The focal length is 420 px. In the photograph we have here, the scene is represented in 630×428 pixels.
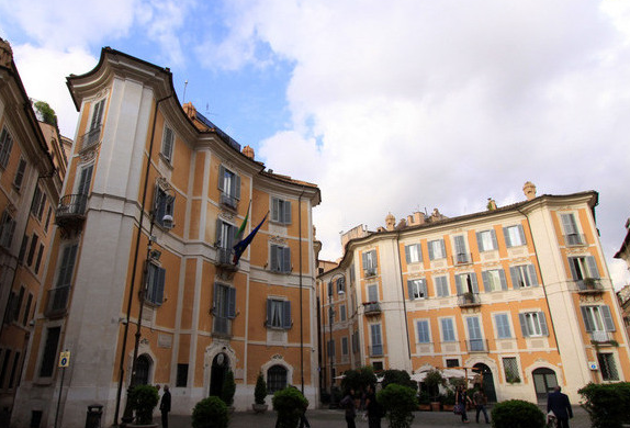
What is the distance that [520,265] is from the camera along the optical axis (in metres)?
32.9

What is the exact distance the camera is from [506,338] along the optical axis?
31.6 metres

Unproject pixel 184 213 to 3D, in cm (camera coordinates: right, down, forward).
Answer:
(-744, -1, 2323)

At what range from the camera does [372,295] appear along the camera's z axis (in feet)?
121

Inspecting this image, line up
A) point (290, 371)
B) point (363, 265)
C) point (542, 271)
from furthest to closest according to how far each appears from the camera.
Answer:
point (363, 265) > point (542, 271) > point (290, 371)

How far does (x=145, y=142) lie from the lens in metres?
19.6

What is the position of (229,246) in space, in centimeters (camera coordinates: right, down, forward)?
(-519, 198, 2480)

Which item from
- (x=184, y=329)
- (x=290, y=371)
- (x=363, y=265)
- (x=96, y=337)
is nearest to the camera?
(x=96, y=337)

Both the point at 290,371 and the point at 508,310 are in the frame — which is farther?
the point at 508,310

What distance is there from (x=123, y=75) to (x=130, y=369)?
1365 centimetres

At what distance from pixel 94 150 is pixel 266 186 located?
1222 centimetres

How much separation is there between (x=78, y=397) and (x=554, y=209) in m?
33.1

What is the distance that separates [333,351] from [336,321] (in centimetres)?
321

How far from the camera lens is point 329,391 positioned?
133ft

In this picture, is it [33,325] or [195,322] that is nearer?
[33,325]

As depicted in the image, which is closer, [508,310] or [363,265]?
[508,310]

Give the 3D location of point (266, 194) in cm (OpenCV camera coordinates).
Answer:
(-348, -130, 2901)

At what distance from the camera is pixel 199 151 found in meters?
25.0

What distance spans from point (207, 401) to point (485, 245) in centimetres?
2888

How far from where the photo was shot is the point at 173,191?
22.2 m

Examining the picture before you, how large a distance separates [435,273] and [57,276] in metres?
28.0

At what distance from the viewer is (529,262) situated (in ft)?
107

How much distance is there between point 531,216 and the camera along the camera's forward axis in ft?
110
